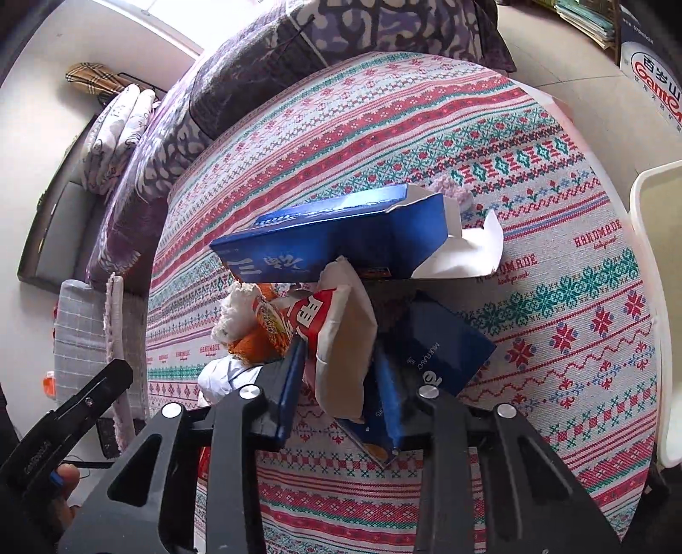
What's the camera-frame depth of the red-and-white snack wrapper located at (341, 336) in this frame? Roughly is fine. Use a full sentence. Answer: The picture puts the red-and-white snack wrapper located at (341, 336) at a depth of 11 cm.
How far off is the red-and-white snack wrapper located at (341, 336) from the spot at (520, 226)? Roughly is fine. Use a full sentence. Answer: Going straight from the spot at (520, 226) to the red-and-white snack wrapper located at (341, 336) covers 12 cm.
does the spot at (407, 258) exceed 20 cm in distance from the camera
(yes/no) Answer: No
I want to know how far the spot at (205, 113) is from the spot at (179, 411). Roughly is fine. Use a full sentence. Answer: A string stretched from the spot at (205, 113) to the spot at (179, 411) would measure 50 cm.
